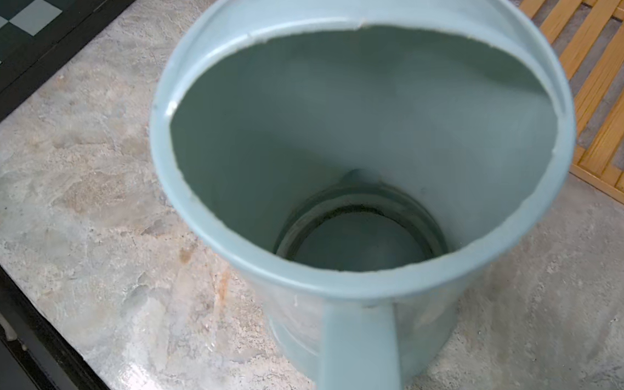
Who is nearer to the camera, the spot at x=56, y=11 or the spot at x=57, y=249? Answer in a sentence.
When the spot at x=56, y=11 and the spot at x=57, y=249 are compared by distance to the camera, the closer is the spot at x=57, y=249.
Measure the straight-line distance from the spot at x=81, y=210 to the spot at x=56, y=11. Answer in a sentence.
The Euclidean distance from the spot at x=81, y=210 to the spot at x=56, y=11 measures 195 millimeters.
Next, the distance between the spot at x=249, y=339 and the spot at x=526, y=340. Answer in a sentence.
The segment joining the spot at x=249, y=339 and the spot at x=526, y=340 has a length of 208 millimeters.
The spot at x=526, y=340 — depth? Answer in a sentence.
The photo places the spot at x=526, y=340 at a depth of 256 millimeters.
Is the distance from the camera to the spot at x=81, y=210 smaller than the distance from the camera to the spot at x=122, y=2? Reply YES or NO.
YES
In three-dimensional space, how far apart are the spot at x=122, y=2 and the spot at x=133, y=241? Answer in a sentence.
distance from the spot at x=122, y=2 to the spot at x=133, y=241 is roughly 261 millimeters
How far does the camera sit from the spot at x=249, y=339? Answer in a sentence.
The photo places the spot at x=249, y=339 at a depth of 281 millimeters.
